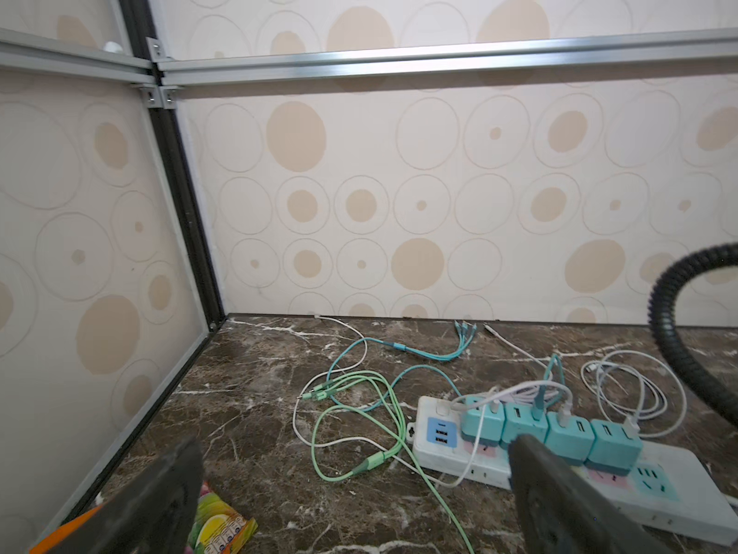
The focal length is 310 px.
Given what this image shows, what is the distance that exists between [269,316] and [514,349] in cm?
46.9

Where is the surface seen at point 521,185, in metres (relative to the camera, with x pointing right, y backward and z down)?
(0.266, -0.558, -0.150)

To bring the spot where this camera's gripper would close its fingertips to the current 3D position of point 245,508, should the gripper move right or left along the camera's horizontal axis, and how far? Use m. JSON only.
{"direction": "left", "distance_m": 0.129}

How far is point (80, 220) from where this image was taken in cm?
38.0

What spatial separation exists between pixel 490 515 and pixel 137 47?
74.1cm

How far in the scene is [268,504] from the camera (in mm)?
331

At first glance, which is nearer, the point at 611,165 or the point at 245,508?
the point at 245,508

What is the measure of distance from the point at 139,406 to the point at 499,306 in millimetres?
677

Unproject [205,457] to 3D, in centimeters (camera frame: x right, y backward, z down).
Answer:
(-20.4, -37.5, 21.0)

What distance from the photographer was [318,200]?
57.7 centimetres

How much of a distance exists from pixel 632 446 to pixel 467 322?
0.327 m

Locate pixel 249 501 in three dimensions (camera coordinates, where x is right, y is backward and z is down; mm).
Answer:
(-132, -333, 230)

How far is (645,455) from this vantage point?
0.355m

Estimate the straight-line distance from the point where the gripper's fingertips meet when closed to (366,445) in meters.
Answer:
0.333

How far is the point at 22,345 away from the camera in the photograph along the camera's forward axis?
316mm

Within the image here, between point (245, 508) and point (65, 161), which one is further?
point (65, 161)

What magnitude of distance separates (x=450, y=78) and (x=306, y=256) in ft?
1.258

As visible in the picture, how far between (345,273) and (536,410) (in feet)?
1.321

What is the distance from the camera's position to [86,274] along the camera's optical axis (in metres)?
0.390

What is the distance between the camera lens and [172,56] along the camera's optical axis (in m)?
0.481

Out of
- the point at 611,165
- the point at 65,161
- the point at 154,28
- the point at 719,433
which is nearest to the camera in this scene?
the point at 65,161

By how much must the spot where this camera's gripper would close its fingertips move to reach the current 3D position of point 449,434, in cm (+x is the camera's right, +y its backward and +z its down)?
(10.0, -28.0, 12.5)

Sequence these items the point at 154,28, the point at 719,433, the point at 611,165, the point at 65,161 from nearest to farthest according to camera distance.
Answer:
the point at 65,161 < the point at 719,433 < the point at 154,28 < the point at 611,165

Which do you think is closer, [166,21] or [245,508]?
[245,508]

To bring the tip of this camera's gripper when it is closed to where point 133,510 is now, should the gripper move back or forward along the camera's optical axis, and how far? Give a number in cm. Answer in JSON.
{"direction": "back", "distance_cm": 3.0}

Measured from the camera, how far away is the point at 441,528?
316mm

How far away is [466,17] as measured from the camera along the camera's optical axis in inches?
17.88
